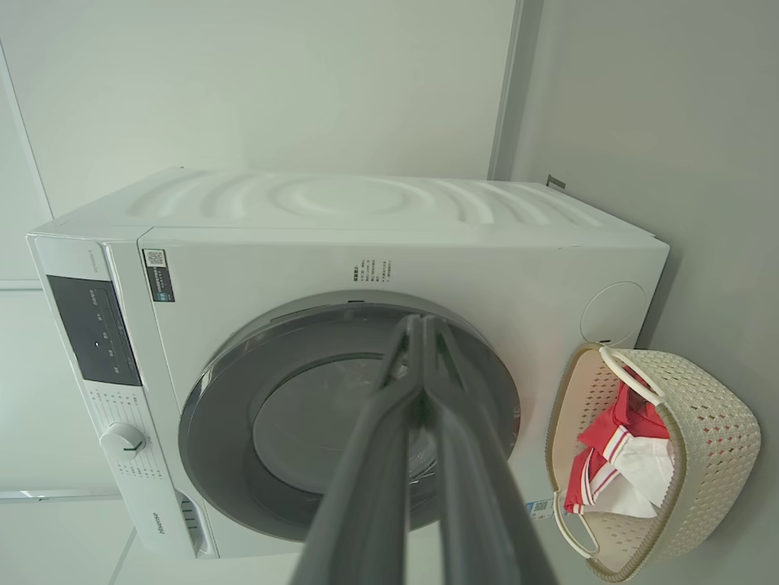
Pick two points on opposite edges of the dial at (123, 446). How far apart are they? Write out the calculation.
Real size ≈ 4.3 cm
Edge pixels: (106, 429), (134, 456)
Size in the image = √((134 - 106)² + (456 - 429)²) = 39 px
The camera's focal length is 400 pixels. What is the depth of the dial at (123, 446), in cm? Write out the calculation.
Distance = focal length × real size / size in the image = 400 × 4.3 / 39 = 44.1 cm
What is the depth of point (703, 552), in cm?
44.7
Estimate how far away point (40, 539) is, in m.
1.030
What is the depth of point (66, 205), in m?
0.808
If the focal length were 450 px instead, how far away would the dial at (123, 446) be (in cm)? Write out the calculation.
Distance = focal length × real size / size in the image = 450 × 4.3 / 39 = 49.6 cm
